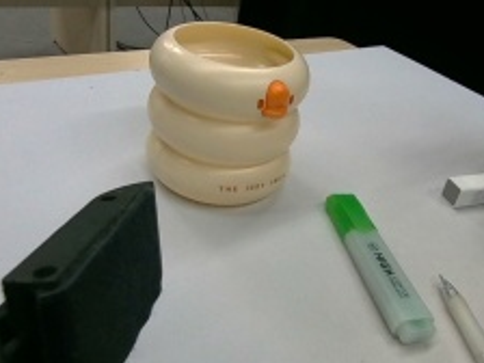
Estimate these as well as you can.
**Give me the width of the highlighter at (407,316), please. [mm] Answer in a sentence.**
To fit around the highlighter at (407,316), the fingers should spread 25 millimeters.

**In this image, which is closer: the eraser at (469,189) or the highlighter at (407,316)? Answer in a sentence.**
Of the eraser at (469,189) and the highlighter at (407,316), the lower depth value goes to the highlighter.

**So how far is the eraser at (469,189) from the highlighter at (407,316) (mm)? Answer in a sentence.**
The highlighter at (407,316) lies at a distance from the eraser at (469,189) of about 158 millimeters.

